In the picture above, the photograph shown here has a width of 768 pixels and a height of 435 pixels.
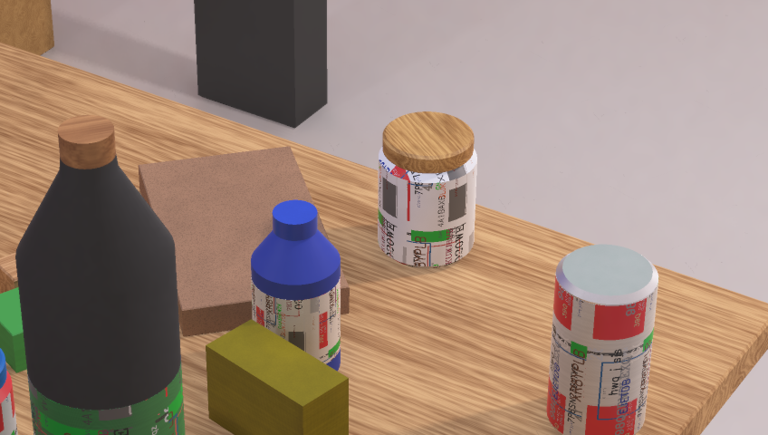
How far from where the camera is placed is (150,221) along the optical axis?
1.153 meters

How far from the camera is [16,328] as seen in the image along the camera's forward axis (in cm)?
144.2

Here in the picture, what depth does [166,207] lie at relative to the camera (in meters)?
1.587

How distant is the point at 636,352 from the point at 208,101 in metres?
1.736

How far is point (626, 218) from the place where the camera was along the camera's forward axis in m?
2.774

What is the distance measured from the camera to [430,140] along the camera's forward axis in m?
1.528

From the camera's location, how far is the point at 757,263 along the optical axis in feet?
8.828

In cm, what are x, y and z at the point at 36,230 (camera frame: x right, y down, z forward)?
(-18.9, 0.7, 114.4)

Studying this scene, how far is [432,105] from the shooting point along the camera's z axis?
118.76 inches

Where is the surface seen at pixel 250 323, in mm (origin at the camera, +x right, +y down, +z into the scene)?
(-89, 71, 1402)

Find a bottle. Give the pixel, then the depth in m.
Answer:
(99, 299), 1.133 m

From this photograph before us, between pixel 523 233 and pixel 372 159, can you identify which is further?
pixel 372 159

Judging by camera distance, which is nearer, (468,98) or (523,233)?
(523,233)

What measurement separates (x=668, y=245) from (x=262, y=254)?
139.0 centimetres

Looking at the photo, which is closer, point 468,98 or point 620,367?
point 620,367

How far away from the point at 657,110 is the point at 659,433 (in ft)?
5.401

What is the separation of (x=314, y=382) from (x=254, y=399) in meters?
0.044

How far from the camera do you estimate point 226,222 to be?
5.154 ft
